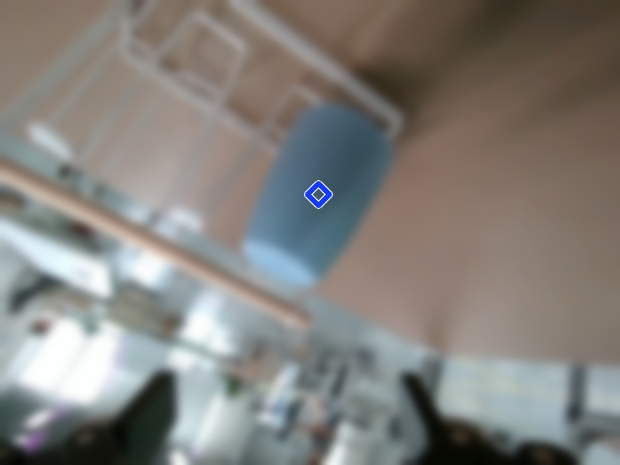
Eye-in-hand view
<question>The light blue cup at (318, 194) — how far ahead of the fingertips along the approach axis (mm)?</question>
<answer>approx. 70 millimetres</answer>
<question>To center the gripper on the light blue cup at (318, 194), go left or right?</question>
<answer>right</answer>
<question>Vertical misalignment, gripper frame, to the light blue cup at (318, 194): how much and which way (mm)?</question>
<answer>up: 82 millimetres</answer>
